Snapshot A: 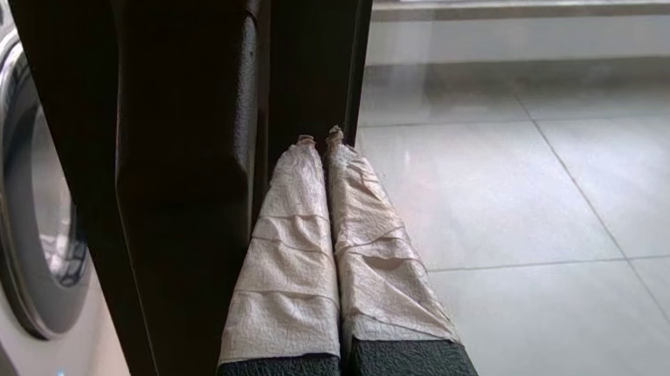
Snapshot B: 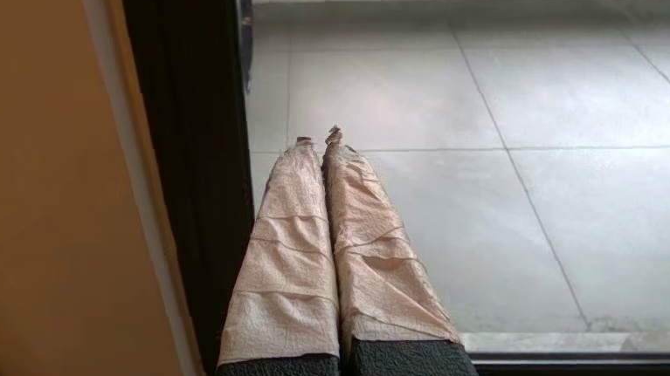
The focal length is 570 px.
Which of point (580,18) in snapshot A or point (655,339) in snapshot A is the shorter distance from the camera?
point (655,339) in snapshot A
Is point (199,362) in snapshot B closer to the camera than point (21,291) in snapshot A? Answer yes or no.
no
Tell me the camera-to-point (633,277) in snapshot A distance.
1.52 metres
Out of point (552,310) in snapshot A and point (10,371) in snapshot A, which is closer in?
point (10,371) in snapshot A
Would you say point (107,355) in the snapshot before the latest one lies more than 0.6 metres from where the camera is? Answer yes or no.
yes
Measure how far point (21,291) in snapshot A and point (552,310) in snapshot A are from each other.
1.19 metres
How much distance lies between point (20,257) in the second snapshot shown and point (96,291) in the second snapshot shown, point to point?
0.13 metres
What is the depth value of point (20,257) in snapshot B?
0.83 metres
